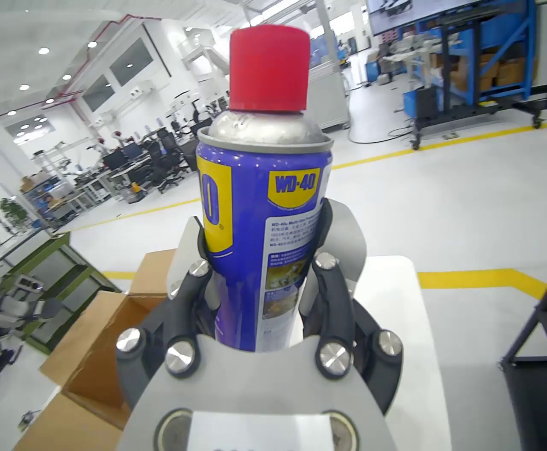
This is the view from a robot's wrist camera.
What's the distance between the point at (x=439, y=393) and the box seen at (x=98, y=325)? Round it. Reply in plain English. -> They're about 71 cm apart.
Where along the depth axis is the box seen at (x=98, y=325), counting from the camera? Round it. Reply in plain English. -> Approximately 48 cm.
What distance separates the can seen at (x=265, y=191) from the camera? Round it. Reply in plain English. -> I'd say 7 cm.
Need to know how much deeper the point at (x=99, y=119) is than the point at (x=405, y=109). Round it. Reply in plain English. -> Looks like 345 cm.
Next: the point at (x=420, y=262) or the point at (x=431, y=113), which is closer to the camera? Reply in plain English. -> Pretty sure it's the point at (x=420, y=262).
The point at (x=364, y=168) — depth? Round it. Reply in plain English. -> 205 cm.
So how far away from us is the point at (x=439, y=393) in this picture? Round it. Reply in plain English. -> About 28 cm.
